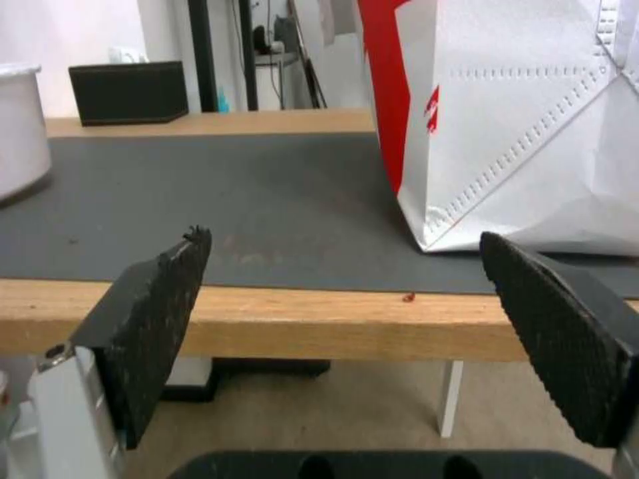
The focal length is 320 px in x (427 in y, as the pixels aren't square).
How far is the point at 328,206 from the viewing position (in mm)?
339

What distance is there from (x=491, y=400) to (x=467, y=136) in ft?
3.753

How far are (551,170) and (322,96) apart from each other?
2789mm

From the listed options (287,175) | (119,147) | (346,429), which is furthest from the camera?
(346,429)

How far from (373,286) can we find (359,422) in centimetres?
96.6

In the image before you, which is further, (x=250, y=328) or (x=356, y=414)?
(x=356, y=414)

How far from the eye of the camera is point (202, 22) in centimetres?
90.0

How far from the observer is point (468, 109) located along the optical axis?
21.4 centimetres

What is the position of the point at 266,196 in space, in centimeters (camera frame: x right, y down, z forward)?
(-6.0, -3.7, 36.8)

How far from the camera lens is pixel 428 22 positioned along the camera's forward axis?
20.4 centimetres

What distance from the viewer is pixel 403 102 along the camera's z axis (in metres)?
0.231

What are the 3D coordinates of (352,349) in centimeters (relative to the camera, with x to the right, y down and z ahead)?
(2.2, 5.6, 22.2)

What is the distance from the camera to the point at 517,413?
3.579 ft

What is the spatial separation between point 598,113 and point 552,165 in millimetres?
33

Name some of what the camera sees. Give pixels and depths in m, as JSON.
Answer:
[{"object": "bag", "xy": [533, 120], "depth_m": 0.209}]

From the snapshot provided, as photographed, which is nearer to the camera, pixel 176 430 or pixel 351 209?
pixel 351 209

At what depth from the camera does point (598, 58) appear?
0.193 meters

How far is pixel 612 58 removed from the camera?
0.192m
